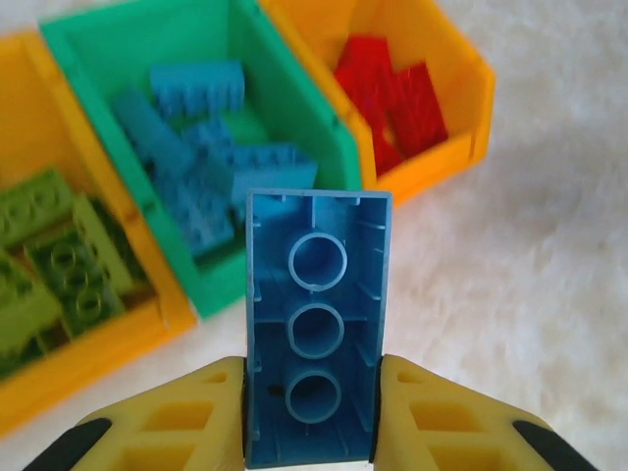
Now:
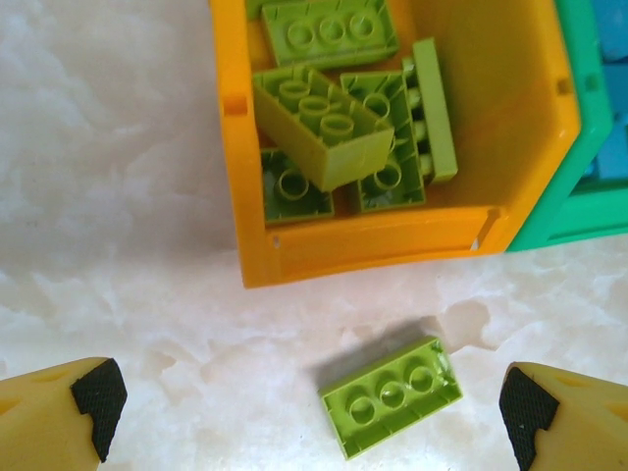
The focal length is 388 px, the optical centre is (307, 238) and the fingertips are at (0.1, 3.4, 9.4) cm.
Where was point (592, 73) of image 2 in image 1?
[147, 196]
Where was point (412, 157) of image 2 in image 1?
[104, 282]
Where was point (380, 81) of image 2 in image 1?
[59, 236]
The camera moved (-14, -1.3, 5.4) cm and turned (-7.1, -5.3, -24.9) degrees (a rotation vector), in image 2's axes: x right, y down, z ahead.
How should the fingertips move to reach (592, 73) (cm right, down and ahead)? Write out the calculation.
Same point in image 1: (147, 196)
Lens distortion: small
Without the rotation = (147, 196) rotated by (7.1, 5.3, 24.9) degrees = (225, 93)
Shift in x = 225 - 592 = -367 px
Pixels from centre = 225 - 307 = -82 px
Depth = (focal length * move right - pixels from centre * move ahead) / shift = (388 * (-14) - (-82) * 5.4) / (-367) = (-5432 - (-442.8)) / (-367) = -4989.2 / (-367) = 13.6 cm
Right of the camera ≈ 10.1 cm
Down from the camera ≈ -5.9 cm
From the fingertips = (right, down, depth) - fingertips = (10.1, -5.9, 13.6) - (0.1, 3.4, 9.4) = (10.0, -9.3, 4.2) cm
If I closed now, would that point be between the fingertips? no
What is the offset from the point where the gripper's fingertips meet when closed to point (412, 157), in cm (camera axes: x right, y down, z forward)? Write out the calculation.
Same point in image 1: (104, 282)
Lens distortion: small
Without the rotation = (104, 282) rotated by (7.1, 5.3, 24.9) degrees = (156, 156)
Shift in x = 156 - 412 = -256 px
Pixels from centre = 156 - 307 = -151 px
Depth = (focal length * move right - pixels from centre * move ahead) / shift = (388 * (-14) - (-151) * 5.4) / (-256) = (-5432 - (-815.4)) / (-256) = -4616.6 / (-256) = 18.0 cm
Right of the camera = (x - centre x) * depth / focal length = (412 - 307) * 18.0 / 388 = 4.9 cm
Down from the camera = (y - centre y) * depth / focal length = (157 - 238) * 18.0 / 388 = -3.8 cm
From the fingertips = (right, down, depth) - fingertips = (4.9, -3.8, 18.0) - (0.1, 3.4, 9.4) = (4.8, -7.2, 8.6) cm
If I closed now, would that point be between the fingertips? no
